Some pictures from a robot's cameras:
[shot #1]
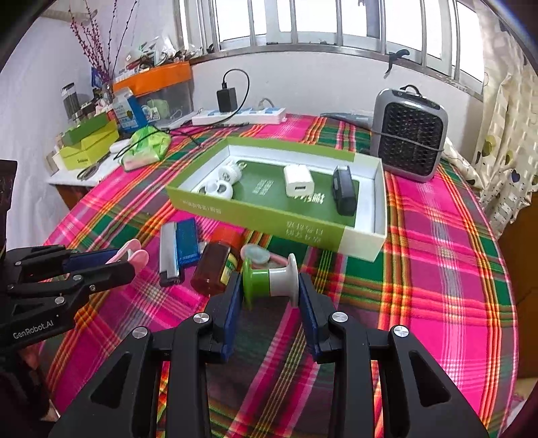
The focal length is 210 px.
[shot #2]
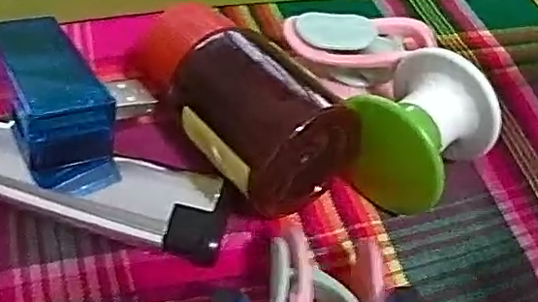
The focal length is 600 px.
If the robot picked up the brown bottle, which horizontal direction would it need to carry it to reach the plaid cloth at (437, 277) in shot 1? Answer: Right
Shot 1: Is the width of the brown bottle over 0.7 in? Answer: Yes
